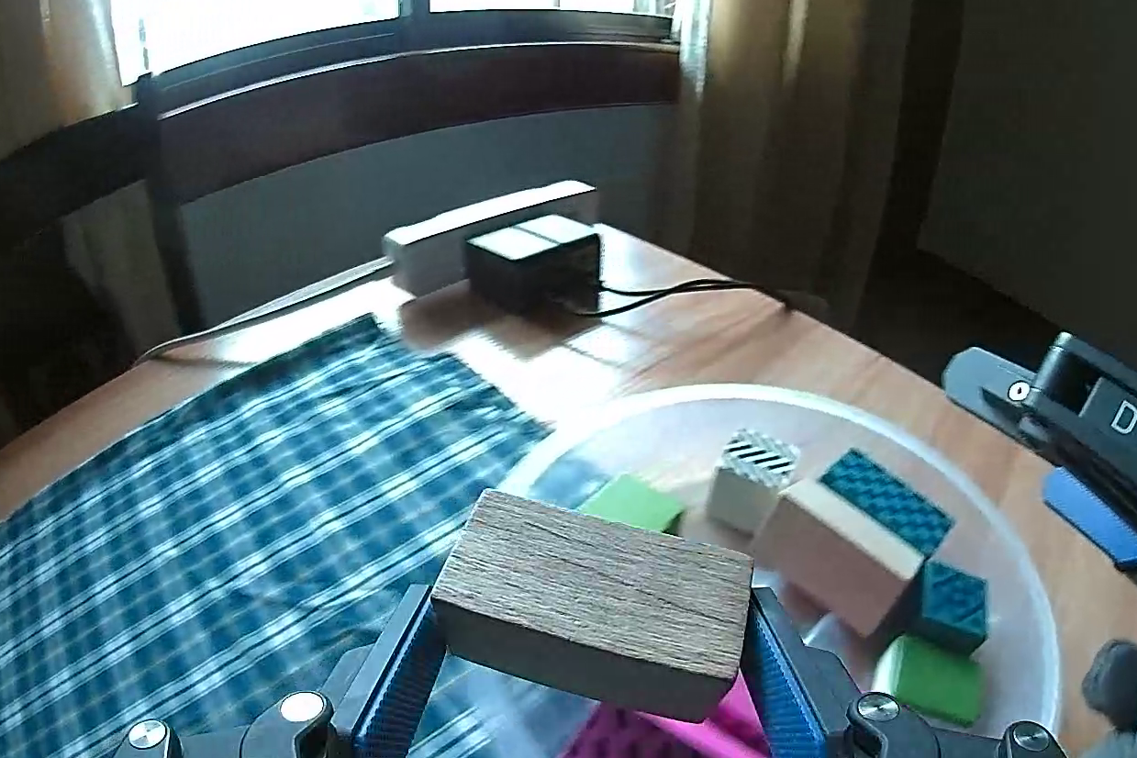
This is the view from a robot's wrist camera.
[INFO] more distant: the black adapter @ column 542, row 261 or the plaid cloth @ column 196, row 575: the black adapter
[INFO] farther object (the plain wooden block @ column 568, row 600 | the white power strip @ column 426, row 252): the white power strip
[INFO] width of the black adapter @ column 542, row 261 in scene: 10 centimeters
